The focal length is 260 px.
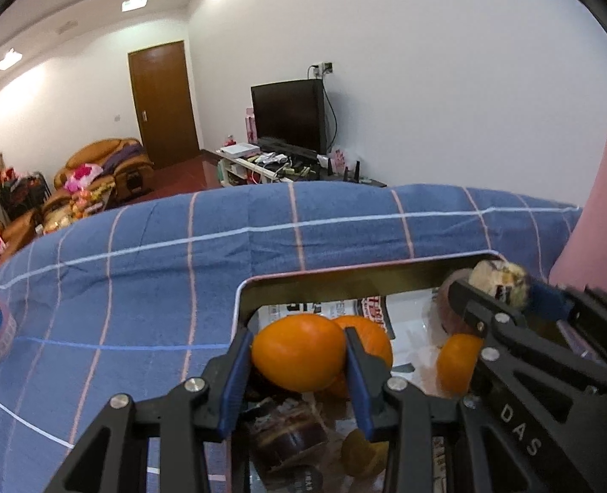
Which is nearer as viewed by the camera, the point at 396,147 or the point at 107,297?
the point at 107,297

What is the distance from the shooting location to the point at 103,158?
8.473ft

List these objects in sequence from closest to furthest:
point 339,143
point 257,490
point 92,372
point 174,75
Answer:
point 257,490 < point 92,372 < point 339,143 < point 174,75

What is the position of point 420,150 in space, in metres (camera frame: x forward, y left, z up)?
(1.045, -0.532, 0.444)

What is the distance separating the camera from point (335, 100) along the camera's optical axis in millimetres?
1341

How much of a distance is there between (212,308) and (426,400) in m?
0.165

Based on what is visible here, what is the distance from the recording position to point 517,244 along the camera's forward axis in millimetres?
204

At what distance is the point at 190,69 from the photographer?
10.211 ft

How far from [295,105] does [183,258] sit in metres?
1.488

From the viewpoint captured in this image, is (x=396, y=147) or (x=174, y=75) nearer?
(x=396, y=147)

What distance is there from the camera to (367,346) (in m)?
0.123

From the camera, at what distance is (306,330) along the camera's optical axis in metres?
0.097

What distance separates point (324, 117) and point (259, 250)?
140.9 cm

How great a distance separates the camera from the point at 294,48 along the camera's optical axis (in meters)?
1.399

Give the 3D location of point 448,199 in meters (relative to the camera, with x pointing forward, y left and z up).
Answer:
(0.221, -0.140, 0.048)

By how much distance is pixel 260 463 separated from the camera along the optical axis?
0.086 m

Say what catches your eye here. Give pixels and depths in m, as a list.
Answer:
- blue checked cloth (154, 277): 0.194 m
- dark-rimmed tray (346, 273): 0.165 m

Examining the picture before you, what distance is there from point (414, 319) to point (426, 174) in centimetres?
109.0
